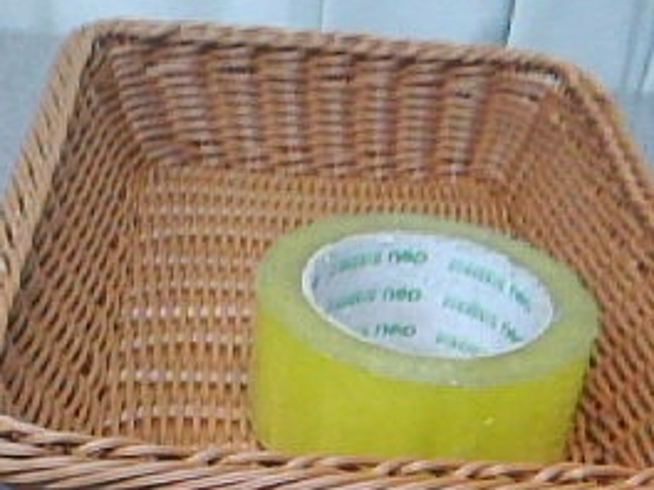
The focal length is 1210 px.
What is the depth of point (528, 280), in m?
0.403
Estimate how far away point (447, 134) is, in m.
0.586
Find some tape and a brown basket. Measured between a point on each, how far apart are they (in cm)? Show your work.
Tape: at (377, 360), depth: about 34.8 cm
Brown basket: at (184, 144), depth: about 56.8 cm
Offset across the image: about 14.4 cm
Depth offset = 56.8 - 34.8 = 22.0 cm
Total distance = sqrt(offset across the image^2 + depth offset^2) = sqrt(14.4^2 + 22.0^2) = 26.3 cm
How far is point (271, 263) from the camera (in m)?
0.388
